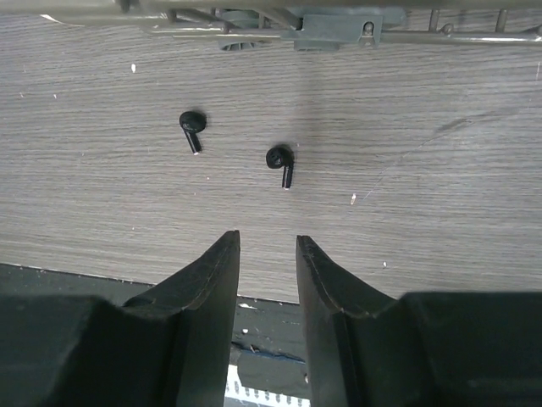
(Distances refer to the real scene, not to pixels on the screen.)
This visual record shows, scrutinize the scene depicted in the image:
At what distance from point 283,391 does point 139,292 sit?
0.168 metres

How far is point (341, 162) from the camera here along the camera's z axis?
22.7 cm

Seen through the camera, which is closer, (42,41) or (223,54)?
(223,54)

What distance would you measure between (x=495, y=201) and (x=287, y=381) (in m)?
0.233

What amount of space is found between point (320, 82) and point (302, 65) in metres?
0.016

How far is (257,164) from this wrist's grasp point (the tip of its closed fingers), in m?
0.105

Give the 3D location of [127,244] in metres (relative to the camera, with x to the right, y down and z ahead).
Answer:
(-0.133, 0.038, 0.304)

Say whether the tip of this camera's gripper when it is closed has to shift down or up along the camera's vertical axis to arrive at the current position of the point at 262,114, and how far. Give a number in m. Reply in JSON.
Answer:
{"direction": "up", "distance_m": 0.079}

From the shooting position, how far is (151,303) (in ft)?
0.235

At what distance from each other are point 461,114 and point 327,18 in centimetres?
11.8

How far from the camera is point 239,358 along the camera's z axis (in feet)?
1.032

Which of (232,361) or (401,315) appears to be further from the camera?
(232,361)

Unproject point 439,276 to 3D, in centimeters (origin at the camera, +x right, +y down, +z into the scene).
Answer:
(12.1, 5.3, 23.8)

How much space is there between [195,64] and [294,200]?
118 millimetres

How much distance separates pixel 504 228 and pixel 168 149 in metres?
0.244

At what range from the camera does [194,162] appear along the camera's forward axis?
0.256m

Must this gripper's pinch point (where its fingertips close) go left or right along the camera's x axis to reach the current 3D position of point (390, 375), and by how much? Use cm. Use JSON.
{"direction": "right", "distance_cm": 1.8}

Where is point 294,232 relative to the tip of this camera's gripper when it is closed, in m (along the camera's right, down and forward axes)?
(0.020, 0.005, 0.106)

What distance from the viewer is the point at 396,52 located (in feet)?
0.642

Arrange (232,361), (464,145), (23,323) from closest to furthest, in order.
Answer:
(23,323) → (464,145) → (232,361)

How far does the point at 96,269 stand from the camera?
326mm

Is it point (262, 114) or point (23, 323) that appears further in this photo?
point (262, 114)

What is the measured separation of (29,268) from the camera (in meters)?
0.352

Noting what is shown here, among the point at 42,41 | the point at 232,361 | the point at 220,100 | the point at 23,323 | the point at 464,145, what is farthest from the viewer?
the point at 232,361

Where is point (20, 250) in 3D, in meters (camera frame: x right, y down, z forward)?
(-0.265, 0.050, 0.346)

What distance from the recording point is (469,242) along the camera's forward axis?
0.223 meters

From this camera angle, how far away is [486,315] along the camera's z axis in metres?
0.033
